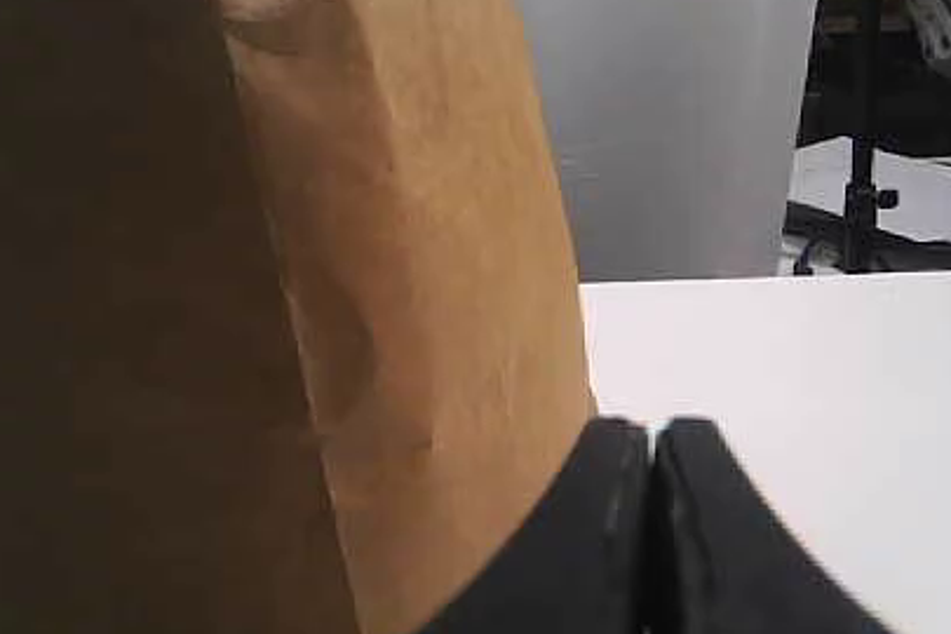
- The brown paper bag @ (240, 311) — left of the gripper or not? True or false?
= True.
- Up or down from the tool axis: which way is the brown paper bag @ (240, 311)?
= Down.
